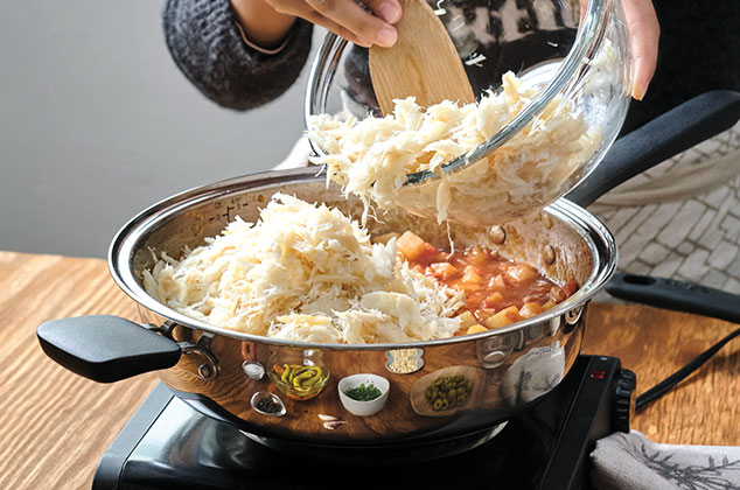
Prompt: distance from camera to the pan side handle @ x=106, y=347?
A. 0.710 meters B. 1.386 meters
Response: A

